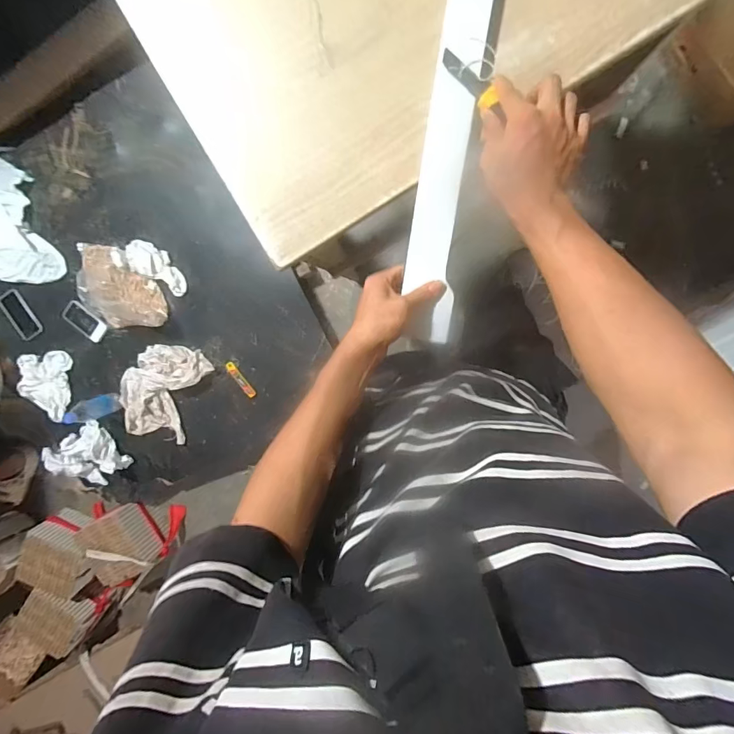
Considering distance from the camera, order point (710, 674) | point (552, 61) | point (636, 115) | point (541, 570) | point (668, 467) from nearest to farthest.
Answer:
point (710, 674)
point (541, 570)
point (668, 467)
point (552, 61)
point (636, 115)

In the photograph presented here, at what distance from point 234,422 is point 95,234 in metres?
0.752

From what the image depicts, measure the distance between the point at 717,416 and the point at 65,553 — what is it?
173.0 cm

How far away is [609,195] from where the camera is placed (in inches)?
49.18

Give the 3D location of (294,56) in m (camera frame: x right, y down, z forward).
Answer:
(-0.084, -0.358, 0.484)

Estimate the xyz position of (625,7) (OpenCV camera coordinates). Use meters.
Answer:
(0.271, -0.376, 0.441)

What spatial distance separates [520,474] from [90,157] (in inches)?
62.10

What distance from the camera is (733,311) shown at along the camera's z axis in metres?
1.057

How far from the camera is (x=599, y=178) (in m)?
1.291

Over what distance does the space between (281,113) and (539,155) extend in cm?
30.2

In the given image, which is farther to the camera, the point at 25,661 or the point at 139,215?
the point at 25,661

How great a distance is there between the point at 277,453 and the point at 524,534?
250mm

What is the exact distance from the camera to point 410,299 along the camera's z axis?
46.4 centimetres

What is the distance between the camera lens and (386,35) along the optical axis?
46.7 cm

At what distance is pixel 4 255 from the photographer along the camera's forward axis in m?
1.329

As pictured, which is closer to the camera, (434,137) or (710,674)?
(710,674)

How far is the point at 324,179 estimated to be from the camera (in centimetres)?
50.5

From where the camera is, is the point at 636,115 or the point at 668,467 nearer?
the point at 668,467

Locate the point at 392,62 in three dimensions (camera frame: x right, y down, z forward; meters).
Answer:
(0.028, -0.342, 0.471)

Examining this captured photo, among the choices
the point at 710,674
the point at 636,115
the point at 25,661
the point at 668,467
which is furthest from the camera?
the point at 25,661

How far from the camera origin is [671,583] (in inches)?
8.48

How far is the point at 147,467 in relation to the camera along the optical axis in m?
1.433

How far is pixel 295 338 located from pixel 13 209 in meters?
0.978
